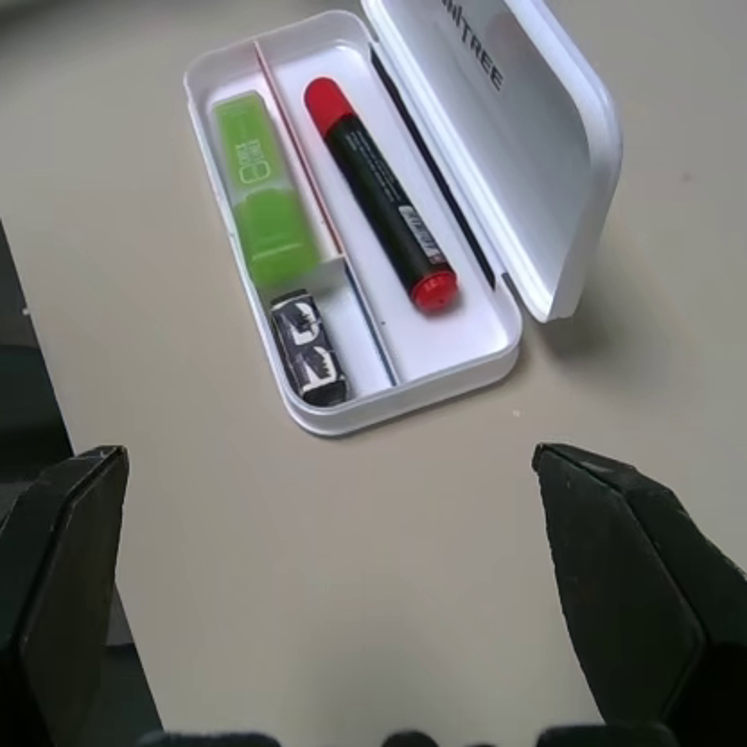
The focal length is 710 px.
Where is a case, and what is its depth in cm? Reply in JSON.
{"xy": [489, 115], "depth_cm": 23.6}
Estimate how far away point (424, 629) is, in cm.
21.9
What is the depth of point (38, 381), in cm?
52.4
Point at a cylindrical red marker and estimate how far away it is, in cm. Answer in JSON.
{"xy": [421, 264], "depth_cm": 25.5}
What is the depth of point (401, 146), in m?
0.294
